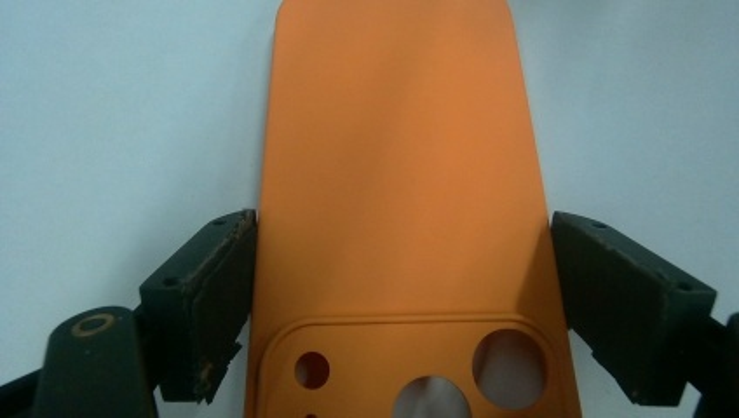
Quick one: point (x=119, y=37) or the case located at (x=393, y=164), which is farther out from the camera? Point (x=119, y=37)
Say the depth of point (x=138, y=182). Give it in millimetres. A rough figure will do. 115mm
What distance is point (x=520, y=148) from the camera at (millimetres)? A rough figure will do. 92mm
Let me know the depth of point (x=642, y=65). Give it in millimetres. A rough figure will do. 127mm
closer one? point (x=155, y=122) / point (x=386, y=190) Point (x=386, y=190)
